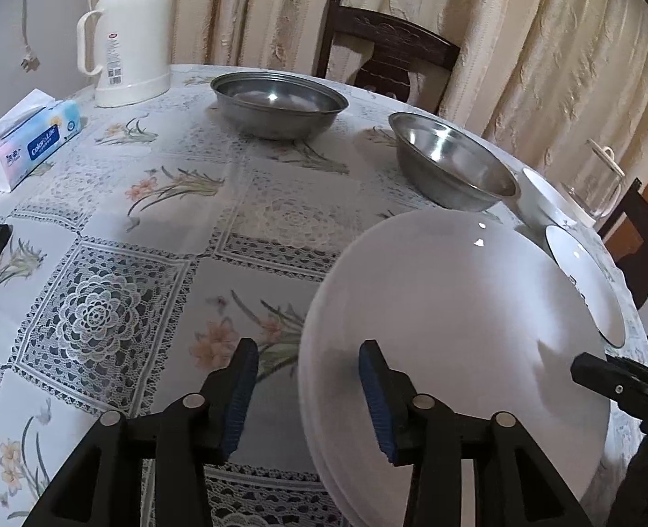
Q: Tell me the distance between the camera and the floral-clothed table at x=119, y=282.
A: 13.3 cm
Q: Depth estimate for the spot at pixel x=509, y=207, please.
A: 34.0 cm
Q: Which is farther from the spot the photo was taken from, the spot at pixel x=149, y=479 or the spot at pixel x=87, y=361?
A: the spot at pixel x=87, y=361
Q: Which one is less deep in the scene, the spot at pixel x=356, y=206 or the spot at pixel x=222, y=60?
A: the spot at pixel x=356, y=206
